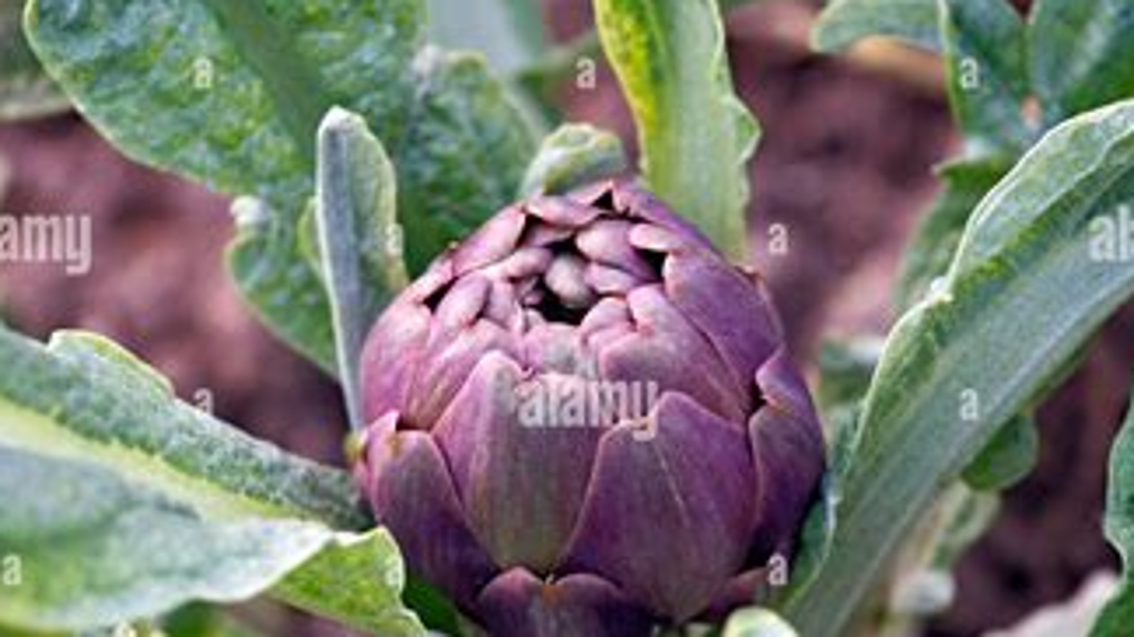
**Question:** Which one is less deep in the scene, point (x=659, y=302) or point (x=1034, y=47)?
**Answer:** point (x=659, y=302)

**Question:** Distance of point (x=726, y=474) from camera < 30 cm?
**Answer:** nope

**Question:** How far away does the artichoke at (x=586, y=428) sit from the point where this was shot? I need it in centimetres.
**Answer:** 65.6 cm

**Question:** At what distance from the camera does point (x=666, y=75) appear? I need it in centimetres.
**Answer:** 73.1 cm

